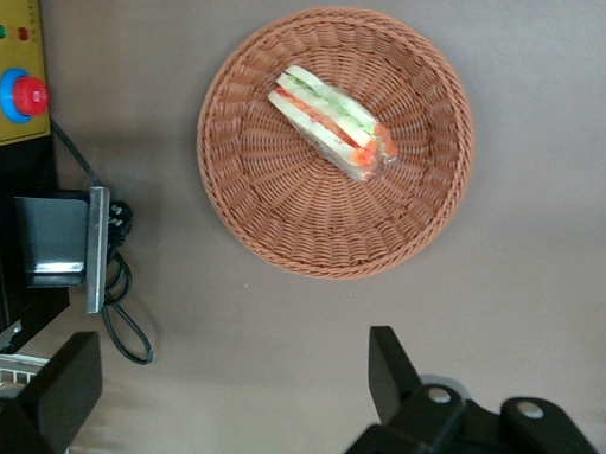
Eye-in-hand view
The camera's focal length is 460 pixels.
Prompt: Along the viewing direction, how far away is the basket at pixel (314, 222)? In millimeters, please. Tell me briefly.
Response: The distance between the lens and the basket at pixel (314, 222) is 557 mm.

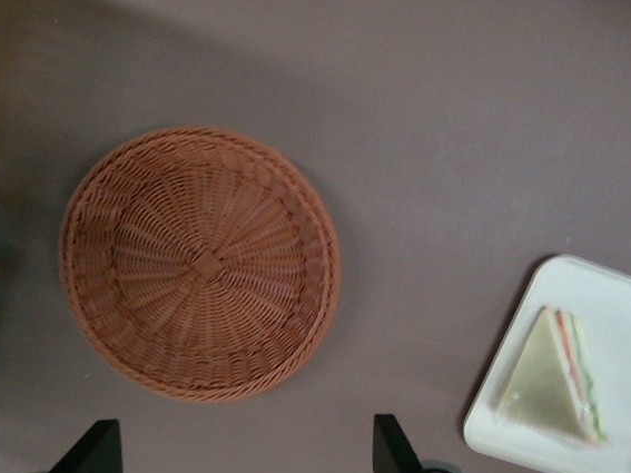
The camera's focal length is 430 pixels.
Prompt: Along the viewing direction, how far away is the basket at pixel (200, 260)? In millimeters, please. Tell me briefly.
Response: The distance between the lens and the basket at pixel (200, 260) is 489 mm.

